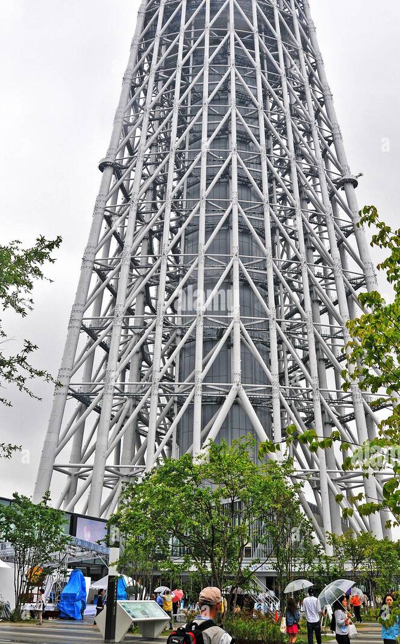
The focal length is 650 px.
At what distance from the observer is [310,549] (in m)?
32.0

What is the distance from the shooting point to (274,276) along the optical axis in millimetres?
50205

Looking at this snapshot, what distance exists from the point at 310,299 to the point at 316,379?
6026 mm

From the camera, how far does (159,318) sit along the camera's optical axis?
43.2 meters

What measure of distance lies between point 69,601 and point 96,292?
71.6ft

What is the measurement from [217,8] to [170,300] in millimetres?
31593

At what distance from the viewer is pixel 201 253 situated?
44.0 metres

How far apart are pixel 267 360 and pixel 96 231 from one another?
52.5 feet

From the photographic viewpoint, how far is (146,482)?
995 inches

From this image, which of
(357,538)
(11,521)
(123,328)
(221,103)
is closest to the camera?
(11,521)

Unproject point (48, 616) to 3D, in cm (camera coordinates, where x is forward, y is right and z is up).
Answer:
(3398, -793, -1537)

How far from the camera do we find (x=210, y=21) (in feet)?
178

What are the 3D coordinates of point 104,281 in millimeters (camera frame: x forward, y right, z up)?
(46763, -6822, 2894)

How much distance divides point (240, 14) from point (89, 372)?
3465 cm

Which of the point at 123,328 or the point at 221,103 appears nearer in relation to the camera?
the point at 123,328

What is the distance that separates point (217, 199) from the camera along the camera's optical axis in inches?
1896

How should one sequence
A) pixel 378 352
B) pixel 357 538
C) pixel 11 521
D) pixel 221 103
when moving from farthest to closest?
pixel 221 103, pixel 357 538, pixel 11 521, pixel 378 352

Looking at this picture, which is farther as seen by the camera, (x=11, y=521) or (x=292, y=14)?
(x=292, y=14)

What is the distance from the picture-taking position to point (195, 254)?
4556 cm

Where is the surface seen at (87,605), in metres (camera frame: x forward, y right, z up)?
(39.45, -6.80, -17.20)

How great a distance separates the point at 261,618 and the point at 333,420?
18455 millimetres

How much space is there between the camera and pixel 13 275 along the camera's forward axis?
14602 mm

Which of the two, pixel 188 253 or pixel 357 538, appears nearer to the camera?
pixel 357 538
